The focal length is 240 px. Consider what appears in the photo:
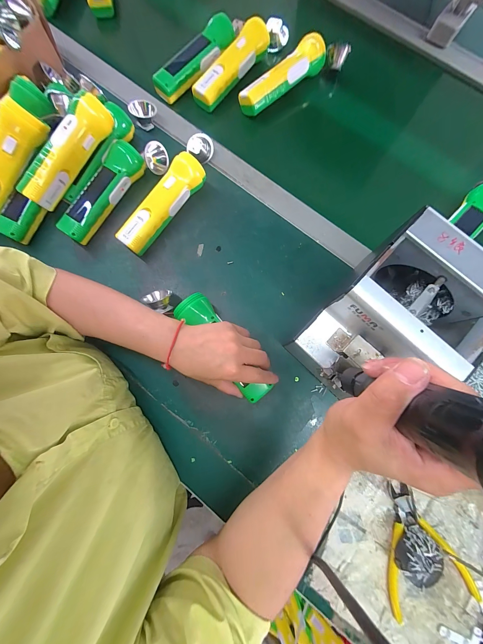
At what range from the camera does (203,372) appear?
0.275 metres

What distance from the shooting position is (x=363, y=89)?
0.581 m

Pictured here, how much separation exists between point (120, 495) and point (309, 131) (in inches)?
28.68

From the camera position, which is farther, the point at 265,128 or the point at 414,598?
the point at 265,128

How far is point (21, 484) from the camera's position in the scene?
0.538 ft

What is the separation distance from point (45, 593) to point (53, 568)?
0.44 inches

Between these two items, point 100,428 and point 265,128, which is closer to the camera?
point 100,428

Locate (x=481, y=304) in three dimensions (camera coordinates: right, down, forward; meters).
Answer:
(0.230, -0.017, 0.233)

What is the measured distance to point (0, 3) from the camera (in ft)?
1.083

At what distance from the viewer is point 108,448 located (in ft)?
0.786

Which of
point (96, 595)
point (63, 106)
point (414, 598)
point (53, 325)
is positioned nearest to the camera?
point (96, 595)

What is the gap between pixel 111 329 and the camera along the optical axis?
11.26 inches

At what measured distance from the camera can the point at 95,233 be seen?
0.382 metres

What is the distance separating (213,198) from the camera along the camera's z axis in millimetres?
403

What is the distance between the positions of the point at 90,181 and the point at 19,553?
16.72 inches

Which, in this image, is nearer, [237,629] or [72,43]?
[237,629]

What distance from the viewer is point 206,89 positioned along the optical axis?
40.8cm

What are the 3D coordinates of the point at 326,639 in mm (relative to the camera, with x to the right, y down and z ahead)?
(266, 995, 764)

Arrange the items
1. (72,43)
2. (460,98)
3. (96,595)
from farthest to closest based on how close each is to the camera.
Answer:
(460,98) > (72,43) > (96,595)

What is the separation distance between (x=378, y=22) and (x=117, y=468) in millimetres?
850

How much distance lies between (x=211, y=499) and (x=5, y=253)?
384 mm

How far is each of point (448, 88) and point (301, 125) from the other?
12.94 inches

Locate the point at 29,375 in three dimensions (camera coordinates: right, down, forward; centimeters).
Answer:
(-19.1, 4.9, 21.9)
